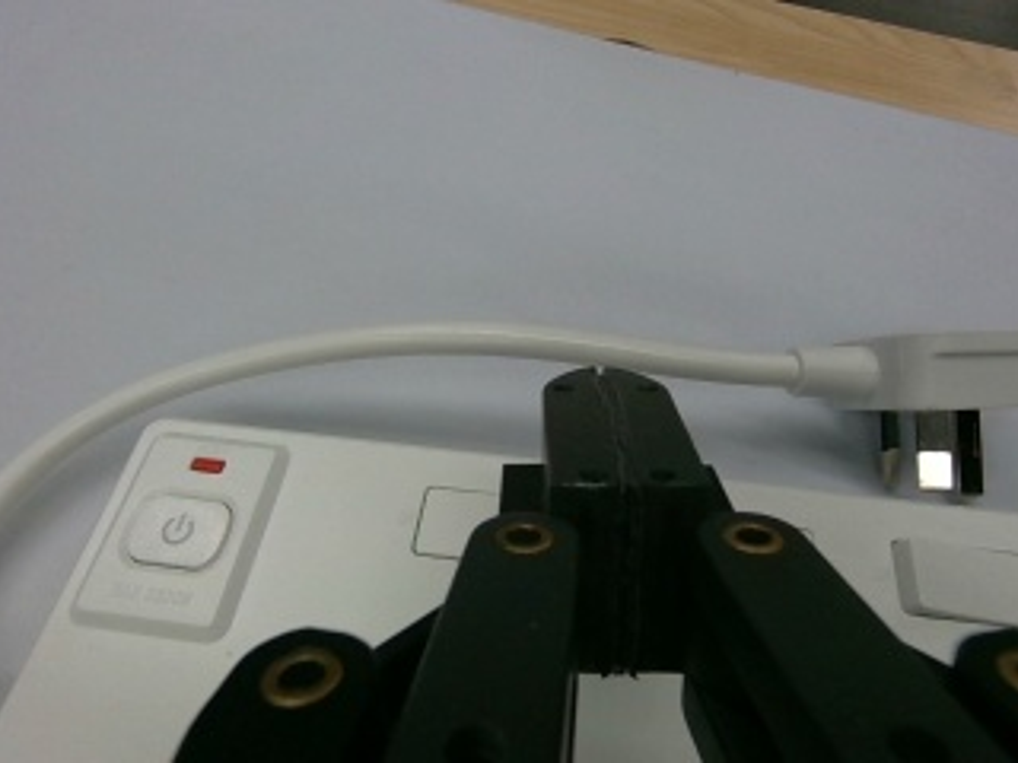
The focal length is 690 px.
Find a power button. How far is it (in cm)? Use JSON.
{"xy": [176, 532], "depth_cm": 12.8}
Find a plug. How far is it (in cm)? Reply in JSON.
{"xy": [940, 373], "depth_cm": 13.9}
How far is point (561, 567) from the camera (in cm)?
6.7
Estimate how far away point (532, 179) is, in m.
0.223
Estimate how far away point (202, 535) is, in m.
0.128
